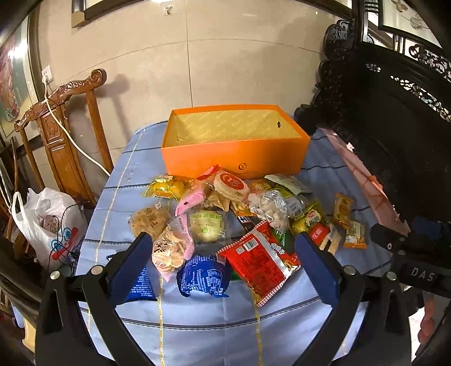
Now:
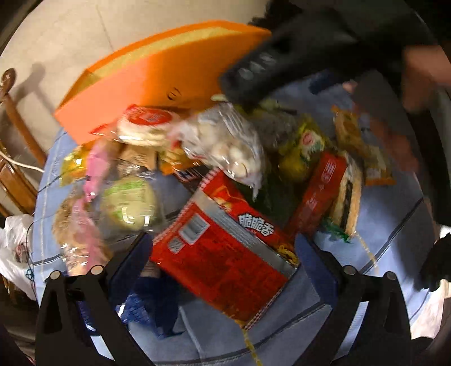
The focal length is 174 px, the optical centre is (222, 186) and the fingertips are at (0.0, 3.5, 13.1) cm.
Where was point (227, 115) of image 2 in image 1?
[276, 197]
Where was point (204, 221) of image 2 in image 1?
[256, 242]
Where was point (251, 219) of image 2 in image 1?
[276, 245]
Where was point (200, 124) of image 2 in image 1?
[263, 198]
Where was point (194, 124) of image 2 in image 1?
[260, 197]
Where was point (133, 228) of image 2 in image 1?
[206, 240]
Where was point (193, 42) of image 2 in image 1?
[270, 139]
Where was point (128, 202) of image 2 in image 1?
[211, 225]
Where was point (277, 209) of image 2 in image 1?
[287, 245]
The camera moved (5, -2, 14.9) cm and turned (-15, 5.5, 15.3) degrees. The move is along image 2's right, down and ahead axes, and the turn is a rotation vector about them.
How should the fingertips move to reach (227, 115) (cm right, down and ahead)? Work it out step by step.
Match in image 1: (276, 197)
Lens distortion: too large to triangulate
Estimated depth ≈ 12.2 cm
Right of the camera ≈ 0.4 cm
Down from the camera ≈ -5.4 cm
From the fingertips = (right, down, depth) - fingertips = (0.4, -5.4, 12.2) - (0.0, 3.5, 13.1) = (0.4, -8.9, -0.9) cm
Between the fingers? no
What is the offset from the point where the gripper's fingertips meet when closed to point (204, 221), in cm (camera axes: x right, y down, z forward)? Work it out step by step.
Match in image 1: (256, 242)
Lens distortion: too large to triangulate
Estimated depth ≈ 11.2 cm
Right of the camera = (x - centre x) × depth / focal length = (204 - 222) × 11.2 / 174 = -1.2 cm
Down from the camera = (y - centre y) × depth / focal length = (221 - 186) × 11.2 / 174 = 2.3 cm
From the fingertips = (right, down, depth) - fingertips = (-1.2, 2.3, 11.2) - (0.0, 3.5, 13.1) = (-1.2, -1.2, -1.9) cm
Between the fingers? maybe
